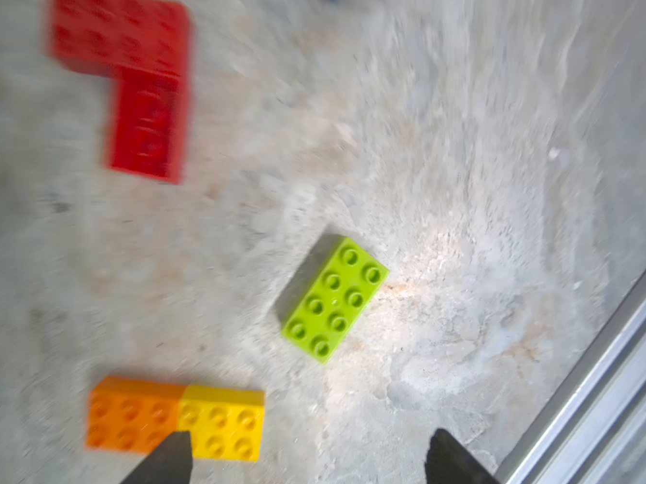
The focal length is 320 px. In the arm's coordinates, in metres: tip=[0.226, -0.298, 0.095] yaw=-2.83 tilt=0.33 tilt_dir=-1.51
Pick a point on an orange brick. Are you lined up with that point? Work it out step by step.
Orange brick: at (131, 416)
Where the gripper would land: (296, 323)
Gap right in the picture ≈ -0.090 m
Gap up in the picture ≈ -0.041 m
Picture right, in the arm's axes = (cos(yaw), sin(yaw)) = (cos(-2.83), sin(-2.83)) = (-0.952, -0.307)
Picture up, in the arm's axes = (-sin(yaw), cos(yaw)) = (0.307, -0.952)
Move = gap right × picture right + gap up × picture up = -0.090 × (-0.952, -0.307) + (-0.041) × (0.307, -0.952) = (0.073, 0.067) m
Goal = tip + move = (0.226, -0.298) + (0.073, 0.067) = (0.299, -0.231) m
Distance to move = √(0.073² + 0.067²) = 0.099 m
Lined up (within 0.02 m)? 0.099 ≥ 0.02, so no
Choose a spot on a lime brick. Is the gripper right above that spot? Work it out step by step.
Lime brick: at (332, 299)
Where the gripper would land: (296, 323)
Gap right in the picture ≈ 0.022 m
Gap up in the picture ≈ 0.012 m
Picture right, in the arm's axes = (cos(yaw), sin(yaw)) = (cos(-2.83), sin(-2.83)) = (-0.952, -0.307)
Picture up, in the arm's axes = (-sin(yaw), cos(yaw)) = (0.307, -0.952)
Move = gap right × picture right + gap up × picture up = 0.022 × (-0.952, -0.307) + 0.012 × (0.307, -0.952) = (-0.017, -0.018) m
Goal = tip + move = (0.226, -0.298) + (-0.017, -0.018) = (0.209, -0.316) m
Distance to move = √((-0.017)² + (-0.018)²) = 0.025 m
Lined up (within 0.02 m)? 0.025 ≥ 0.02, so no
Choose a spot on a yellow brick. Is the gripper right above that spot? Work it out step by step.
Yellow brick: at (221, 422)
Where the gripper would land: (296, 323)
Gap right in the picture ≈ -0.043 m
Gap up in the picture ≈ -0.049 m
Picture right, in the arm's axes = (cos(yaw), sin(yaw)) = (cos(-2.83), sin(-2.83)) = (-0.952, -0.307)
Picture up, in the arm's axes = (-sin(yaw), cos(yaw)) = (0.307, -0.952)
Move = gap right × picture right + gap up × picture up = -0.043 × (-0.952, -0.307) + (-0.049) × (0.307, -0.952) = (0.026, 0.060) m
Goal = tip + move = (0.226, -0.298) + (0.026, 0.060) = (0.252, -0.238) m
Distance to move = √(0.026² + 0.060²) = 0.065 m
Lined up (within 0.02 m)? 0.065 ≥ 0.02, so no
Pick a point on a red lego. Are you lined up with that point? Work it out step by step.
Red lego: at (140, 55)
Where the gripper would land: (296, 323)
Gap right in the picture ≈ -0.073 m
Gap up in the picture ≈ 0.131 m
Picture right, in the arm's axes = (cos(yaw), sin(yaw)) = (cos(-2.83), sin(-2.83)) = (-0.952, -0.307)
Picture up, in the arm's axes = (-sin(yaw), cos(yaw)) = (0.307, -0.952)
Move = gap right × picture right + gap up × picture up = -0.073 × (-0.952, -0.307) + 0.131 × (0.307, -0.952) = (0.110, -0.102) m
Goal = tip + move = (0.226, -0.298) + (0.110, -0.102) = (0.336, -0.400) m
Distance to move = √(0.110² + (-0.102)²) = 0.150 m
Lined up (within 0.02 m)? 0.150 ≥ 0.02, so no
